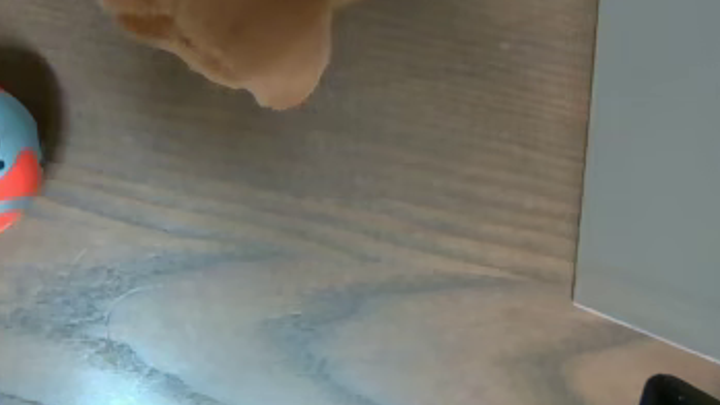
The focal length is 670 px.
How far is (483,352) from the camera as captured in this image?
30.0 cm

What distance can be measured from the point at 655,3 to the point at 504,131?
0.08 meters

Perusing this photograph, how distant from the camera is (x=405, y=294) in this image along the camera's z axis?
29.0 cm

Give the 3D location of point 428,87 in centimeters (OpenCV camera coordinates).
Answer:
(2.8, -4.9, 28.6)

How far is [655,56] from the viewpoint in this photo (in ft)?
0.81

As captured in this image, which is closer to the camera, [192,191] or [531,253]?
[192,191]

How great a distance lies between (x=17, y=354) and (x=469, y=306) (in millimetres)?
187

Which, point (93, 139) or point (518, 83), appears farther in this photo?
point (518, 83)

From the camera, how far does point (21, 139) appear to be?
0.712 feet

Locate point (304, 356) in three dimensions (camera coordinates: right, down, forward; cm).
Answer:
(-2.4, 6.4, 28.3)

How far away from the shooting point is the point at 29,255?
0.841 ft

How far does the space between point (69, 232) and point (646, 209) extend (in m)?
0.22

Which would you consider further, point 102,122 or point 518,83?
point 518,83

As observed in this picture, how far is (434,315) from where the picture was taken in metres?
0.29

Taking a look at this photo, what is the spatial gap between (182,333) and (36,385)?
6.1 centimetres

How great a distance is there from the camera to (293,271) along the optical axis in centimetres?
28.0

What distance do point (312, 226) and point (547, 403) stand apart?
0.435 feet

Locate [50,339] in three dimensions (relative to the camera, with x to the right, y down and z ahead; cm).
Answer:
(-12.4, 5.5, 26.0)

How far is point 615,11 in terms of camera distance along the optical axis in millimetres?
282

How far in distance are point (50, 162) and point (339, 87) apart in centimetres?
12.0

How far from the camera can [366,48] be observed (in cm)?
28.0
